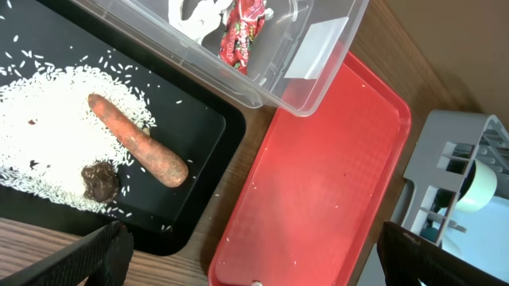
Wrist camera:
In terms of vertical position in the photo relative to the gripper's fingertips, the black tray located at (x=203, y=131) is further up.
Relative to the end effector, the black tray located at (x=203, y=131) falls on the left.
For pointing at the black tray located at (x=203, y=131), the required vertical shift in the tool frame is down.
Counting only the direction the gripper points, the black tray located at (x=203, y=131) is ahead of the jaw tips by 23cm.
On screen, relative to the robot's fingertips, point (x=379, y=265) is lower.
